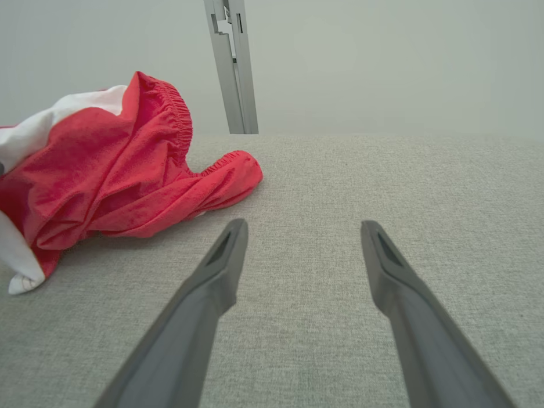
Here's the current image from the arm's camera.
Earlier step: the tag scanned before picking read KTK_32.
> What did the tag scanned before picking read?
The scanned tag read KTK_32.
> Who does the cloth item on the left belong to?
I can't tell who owns it from the photo.
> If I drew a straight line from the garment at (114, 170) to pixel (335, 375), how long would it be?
0.186 m
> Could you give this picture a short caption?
A gripper points toward a grey surface with a crumpled red and white garment on the left.
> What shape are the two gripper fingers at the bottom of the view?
long with rounded tips
